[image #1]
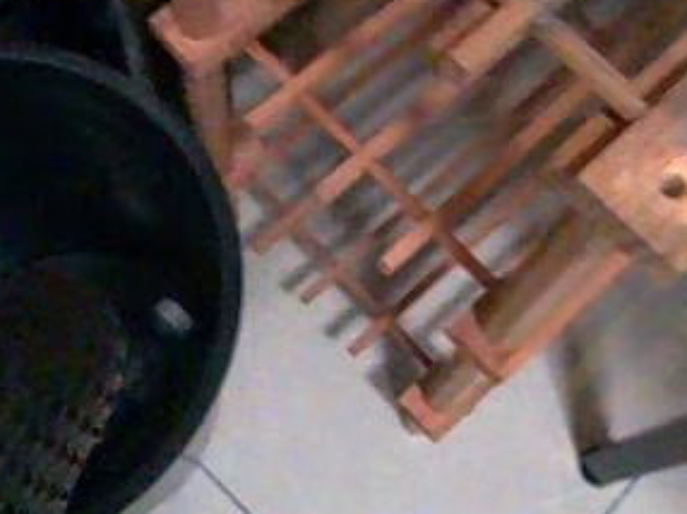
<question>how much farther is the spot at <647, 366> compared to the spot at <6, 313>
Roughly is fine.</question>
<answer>63cm.</answer>
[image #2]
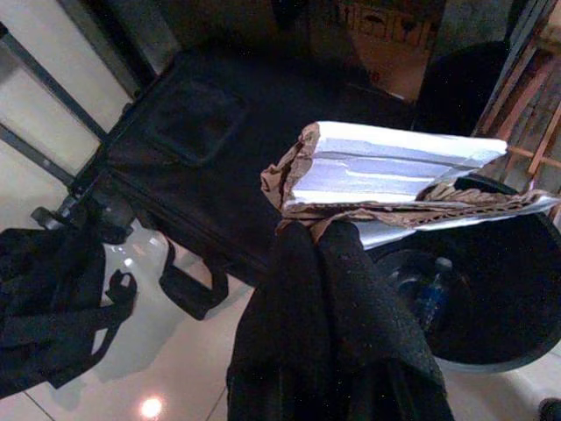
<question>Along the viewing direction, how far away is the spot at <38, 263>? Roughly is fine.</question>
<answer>55cm.</answer>
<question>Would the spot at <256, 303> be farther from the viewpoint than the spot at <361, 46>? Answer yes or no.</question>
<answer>No.</answer>
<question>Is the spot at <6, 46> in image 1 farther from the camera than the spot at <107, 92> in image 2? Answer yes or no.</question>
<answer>No.</answer>
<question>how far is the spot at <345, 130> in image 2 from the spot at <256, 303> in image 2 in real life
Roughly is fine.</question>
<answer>5cm.</answer>
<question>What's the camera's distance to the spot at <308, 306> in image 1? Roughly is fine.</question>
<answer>72cm.</answer>
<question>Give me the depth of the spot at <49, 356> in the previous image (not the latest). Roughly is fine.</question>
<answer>8cm.</answer>
